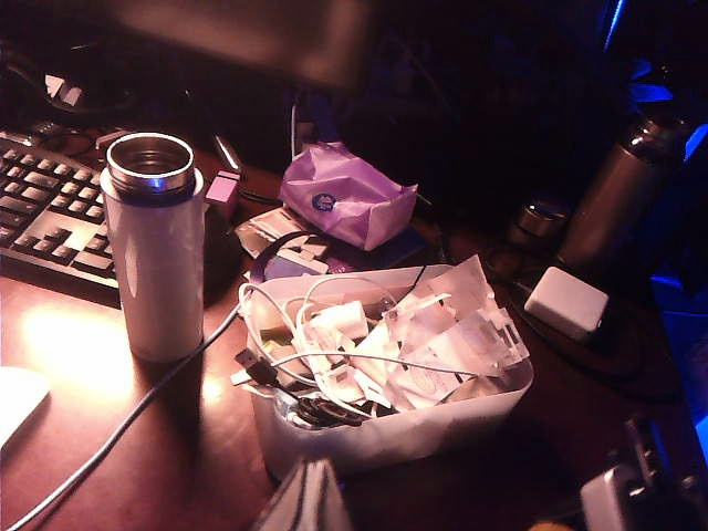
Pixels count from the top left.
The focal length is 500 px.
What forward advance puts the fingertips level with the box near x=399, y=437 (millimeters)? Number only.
213
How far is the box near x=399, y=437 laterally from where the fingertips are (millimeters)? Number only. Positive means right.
35
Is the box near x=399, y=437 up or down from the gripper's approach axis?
down
